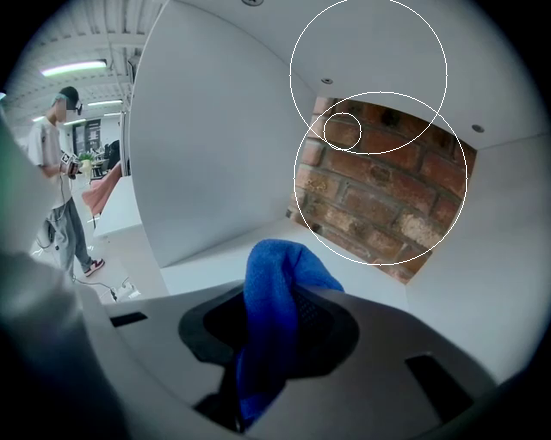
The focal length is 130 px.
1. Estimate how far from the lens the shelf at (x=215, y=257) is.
approx. 14.1 centimeters
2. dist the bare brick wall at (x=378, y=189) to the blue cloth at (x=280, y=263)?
approx. 24.9 centimeters
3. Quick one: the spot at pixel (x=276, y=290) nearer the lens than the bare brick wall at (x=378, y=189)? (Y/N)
Y
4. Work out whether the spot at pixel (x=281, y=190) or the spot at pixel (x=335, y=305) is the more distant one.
the spot at pixel (x=281, y=190)
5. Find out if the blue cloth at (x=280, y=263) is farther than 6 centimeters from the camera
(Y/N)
Y
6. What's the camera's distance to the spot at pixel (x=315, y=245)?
approx. 20.5 centimeters
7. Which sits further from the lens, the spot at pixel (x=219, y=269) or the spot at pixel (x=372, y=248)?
the spot at pixel (x=372, y=248)
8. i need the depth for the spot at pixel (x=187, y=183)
approx. 9.7 centimeters
